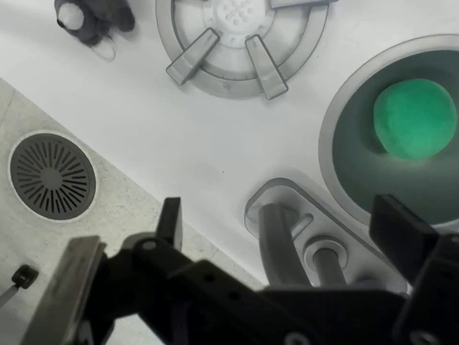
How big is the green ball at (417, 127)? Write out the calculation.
Physical size ≈ 7.0 cm
Opposite edges: (405, 80), (425, 157)
Size in pixels = sqrt((425 - 405)^2 + (157 - 80)^2) = 80 px
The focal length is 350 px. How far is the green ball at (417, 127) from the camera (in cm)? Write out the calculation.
Distance from the camera = focal length * physical size / size in pixels = 350 * 7.0 / 80 = 30.6 cm
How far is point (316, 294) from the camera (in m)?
0.094
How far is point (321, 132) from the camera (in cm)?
31.4
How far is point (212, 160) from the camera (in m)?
0.343
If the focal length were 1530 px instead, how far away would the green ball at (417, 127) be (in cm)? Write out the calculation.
Distance from the camera = focal length * physical size / size in pixels = 1530 * 7.0 / 80 = 133.9 cm
